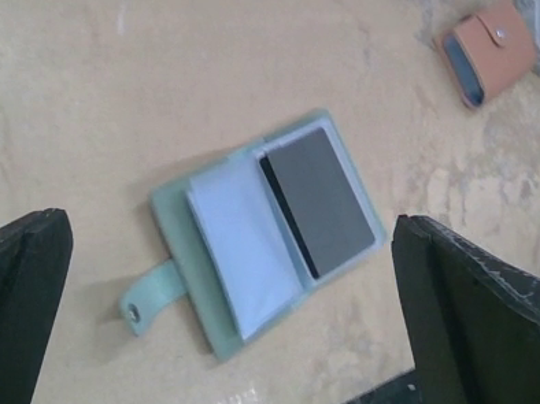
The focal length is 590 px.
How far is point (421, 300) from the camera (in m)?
0.12
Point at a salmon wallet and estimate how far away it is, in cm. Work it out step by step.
Position in the image: (488, 44)
Endpoints: (467, 18), (509, 86)
Apparent size = √((509 − 467)² + (86 − 18)²) = 80 px
Physical size ≈ 7.3 cm
Depth = focal length × physical size / apparent size = 590 × 7.3 / 80 = 53.8 cm
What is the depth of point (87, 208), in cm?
32.4
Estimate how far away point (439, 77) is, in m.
0.52
